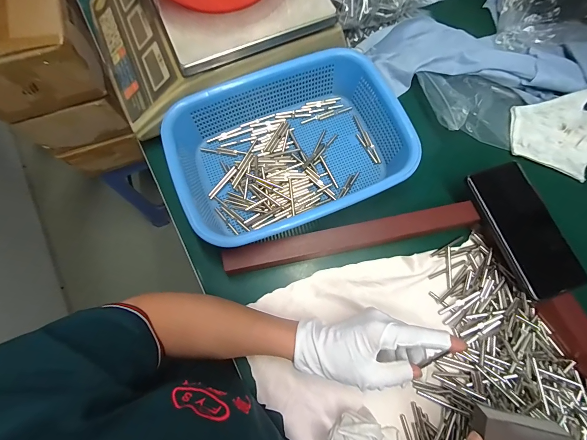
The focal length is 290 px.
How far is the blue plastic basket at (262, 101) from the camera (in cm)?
38.5
